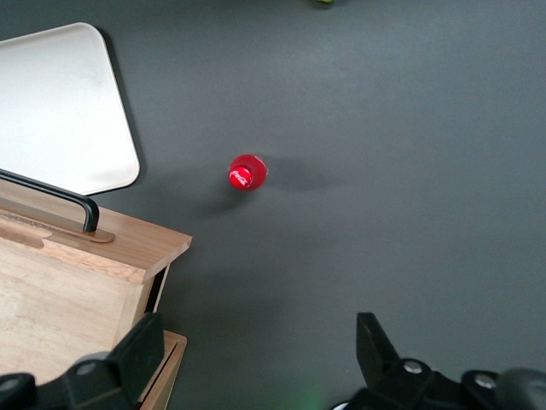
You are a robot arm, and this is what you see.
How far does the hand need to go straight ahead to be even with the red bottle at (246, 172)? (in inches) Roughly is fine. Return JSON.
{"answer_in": 10}
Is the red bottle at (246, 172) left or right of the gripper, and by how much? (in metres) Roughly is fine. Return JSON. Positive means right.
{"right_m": -0.03}
